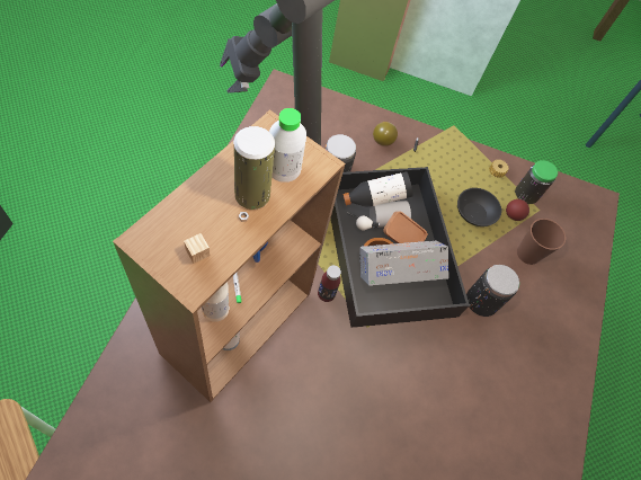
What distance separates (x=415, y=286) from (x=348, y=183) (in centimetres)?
31.3

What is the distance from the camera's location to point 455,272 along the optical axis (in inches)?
53.58

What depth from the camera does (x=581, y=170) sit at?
8.706 feet

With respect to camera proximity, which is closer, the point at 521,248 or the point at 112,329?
the point at 521,248

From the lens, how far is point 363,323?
4.350 feet

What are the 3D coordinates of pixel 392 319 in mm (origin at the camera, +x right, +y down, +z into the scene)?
(164, 180, 1327)

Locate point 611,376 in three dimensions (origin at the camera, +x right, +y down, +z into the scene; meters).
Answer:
(1.066, 0.501, 2.205)

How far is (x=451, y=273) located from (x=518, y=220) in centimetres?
26.5

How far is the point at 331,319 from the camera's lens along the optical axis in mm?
1341

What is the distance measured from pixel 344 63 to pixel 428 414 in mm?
1939

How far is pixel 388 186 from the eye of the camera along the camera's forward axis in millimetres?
1382

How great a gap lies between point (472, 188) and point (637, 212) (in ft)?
4.724

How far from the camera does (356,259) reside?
141.8 cm

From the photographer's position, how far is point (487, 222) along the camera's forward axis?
1.506m

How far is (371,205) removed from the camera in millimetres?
1406

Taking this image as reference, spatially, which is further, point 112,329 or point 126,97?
point 126,97

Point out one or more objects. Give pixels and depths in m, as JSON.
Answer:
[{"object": "jar", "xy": [536, 181], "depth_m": 1.476}, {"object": "tray", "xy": [403, 229], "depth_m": 1.430}, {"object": "bowl", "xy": [479, 207], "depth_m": 1.533}, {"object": "bottle", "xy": [287, 145], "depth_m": 0.789}]

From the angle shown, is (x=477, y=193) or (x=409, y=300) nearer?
(x=409, y=300)
